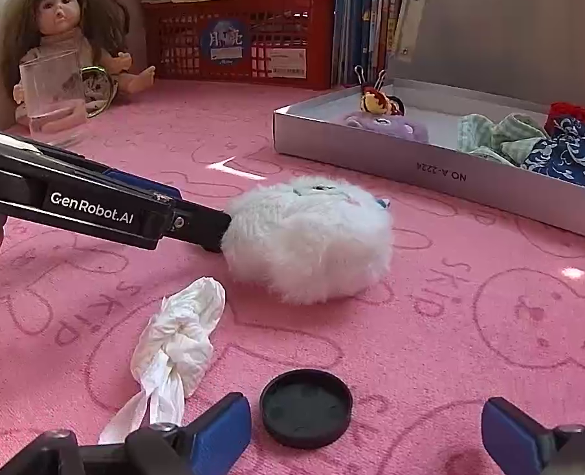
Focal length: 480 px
At what distance from the camera does the surface at column 266, row 321 appear? (in metres) No need to be exact. Tell me briefly. -> Roughly 0.22 m.
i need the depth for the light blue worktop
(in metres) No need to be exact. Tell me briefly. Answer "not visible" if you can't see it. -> not visible
Distance from the surface at column 566, row 331 to the crumpled tissue @ column 174, row 347? (in metres) No need to be exact. Tell me briefly. Answer "not visible" if you can't see it. -> Straight line: 0.17 m.
